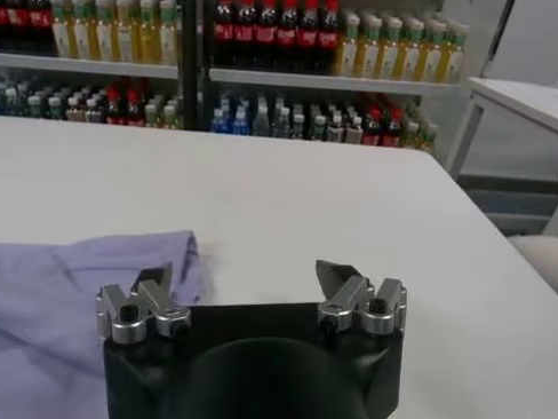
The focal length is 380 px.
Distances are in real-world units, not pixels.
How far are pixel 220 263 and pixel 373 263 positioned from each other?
14.5 cm

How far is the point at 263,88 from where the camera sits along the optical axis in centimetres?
156.8

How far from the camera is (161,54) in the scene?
1287 mm

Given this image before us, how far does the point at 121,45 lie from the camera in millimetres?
1257

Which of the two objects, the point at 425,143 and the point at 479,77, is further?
the point at 425,143

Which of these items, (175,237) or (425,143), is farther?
(425,143)

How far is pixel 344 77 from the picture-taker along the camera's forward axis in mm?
1340

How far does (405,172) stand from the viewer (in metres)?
0.55

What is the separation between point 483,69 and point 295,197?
1.12 meters

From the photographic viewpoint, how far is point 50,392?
220mm

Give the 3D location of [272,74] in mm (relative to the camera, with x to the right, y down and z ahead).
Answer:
(-24, -459, 1301)

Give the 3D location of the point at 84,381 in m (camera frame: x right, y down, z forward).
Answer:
(-0.123, 0.108, 0.229)

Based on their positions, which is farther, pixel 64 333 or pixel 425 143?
pixel 425 143

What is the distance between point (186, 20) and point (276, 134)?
1.626 feet

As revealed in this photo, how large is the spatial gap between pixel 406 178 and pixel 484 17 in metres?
1.05

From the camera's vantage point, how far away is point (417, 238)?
41.0 centimetres

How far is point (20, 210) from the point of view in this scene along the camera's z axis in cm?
37.6

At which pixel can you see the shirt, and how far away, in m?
(22, 302), 0.274 m
